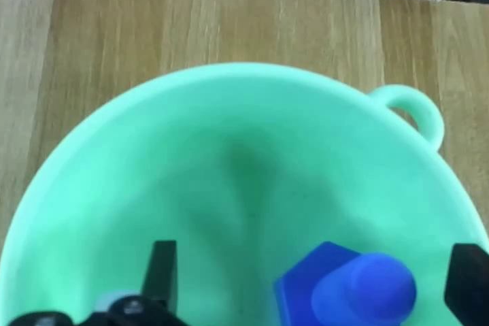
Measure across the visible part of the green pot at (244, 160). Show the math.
Actual size: about 14.7 cm
Edge pixels: (27, 190), (488, 240)
Size in pixels = sqrt((488 - 27)^2 + (240 - 190)^2) = 464 px
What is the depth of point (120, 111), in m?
0.164
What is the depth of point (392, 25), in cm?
25.2
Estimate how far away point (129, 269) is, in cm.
20.7
